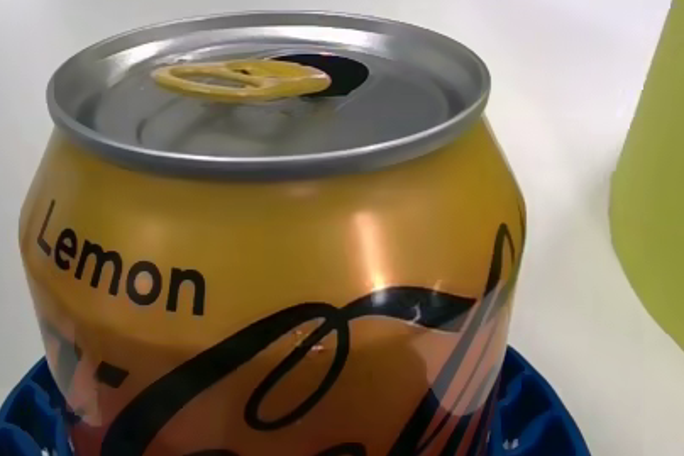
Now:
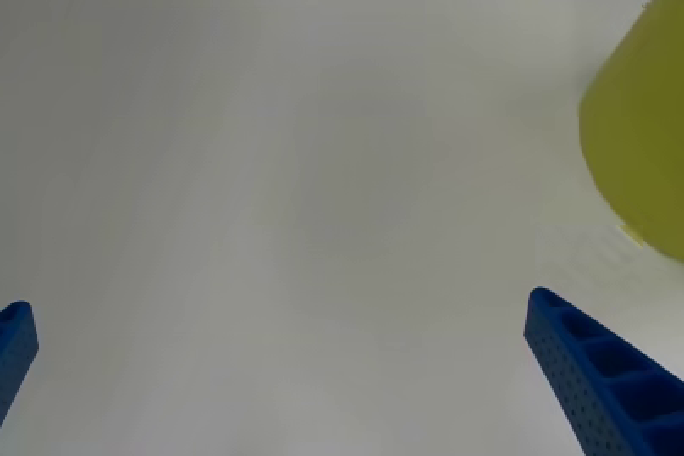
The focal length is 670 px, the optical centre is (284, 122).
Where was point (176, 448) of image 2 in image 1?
out of view
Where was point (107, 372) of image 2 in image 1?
out of view
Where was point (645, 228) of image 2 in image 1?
out of view
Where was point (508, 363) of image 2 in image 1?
out of view
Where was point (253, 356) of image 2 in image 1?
out of view
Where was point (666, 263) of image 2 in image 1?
out of view
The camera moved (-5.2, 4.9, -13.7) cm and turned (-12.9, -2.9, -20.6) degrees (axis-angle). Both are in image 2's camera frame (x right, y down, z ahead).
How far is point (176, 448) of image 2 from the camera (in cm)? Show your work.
Match in image 1: out of view, so can't triangulate
Estimated depth ≈ 31.0 cm
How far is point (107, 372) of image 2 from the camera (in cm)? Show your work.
Match in image 1: out of view, so can't triangulate
Estimated depth ≈ 32.0 cm
